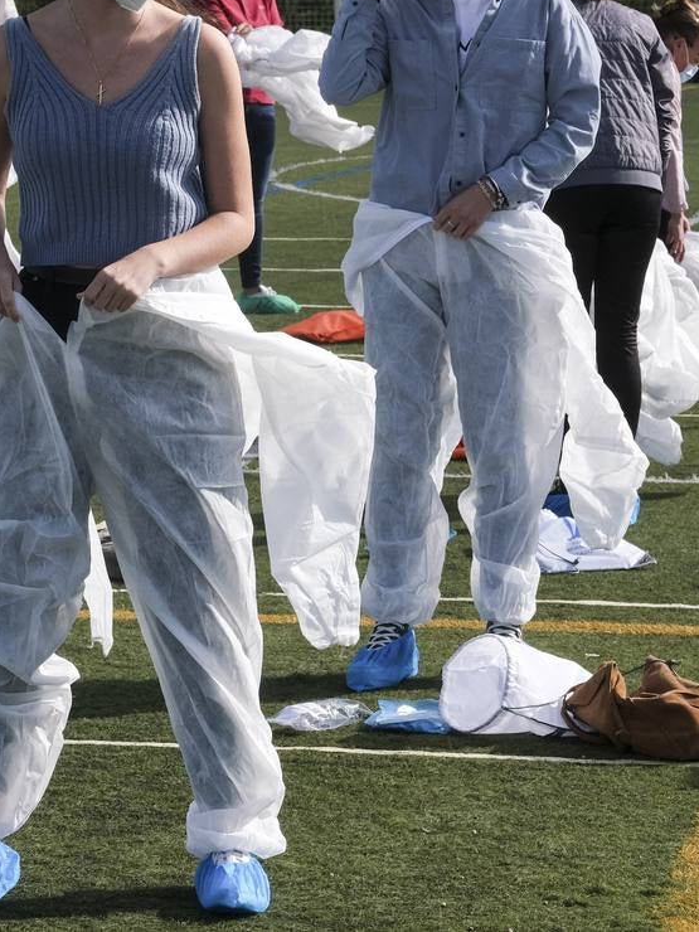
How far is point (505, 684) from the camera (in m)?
5.301
